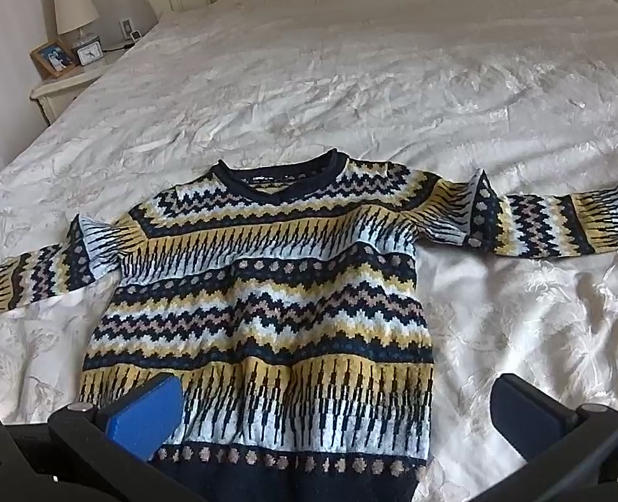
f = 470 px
Q1. What is the depth value of point x=596, y=176? A rough figure will do.
A1. 530 millimeters.

Q2. Range to point x=599, y=138? A rough figure will do.
A2. 576 millimeters.

Q3. i need the depth for point x=415, y=64
A rough figure will do.
A3. 933 millimeters.

Q4. Estimate depth: point x=222, y=67. A rough figure will do.
A4. 1126 millimeters.

Q5. Which one is more in the foreground, point x=317, y=73 or point x=538, y=479?
A5. Point x=538, y=479.

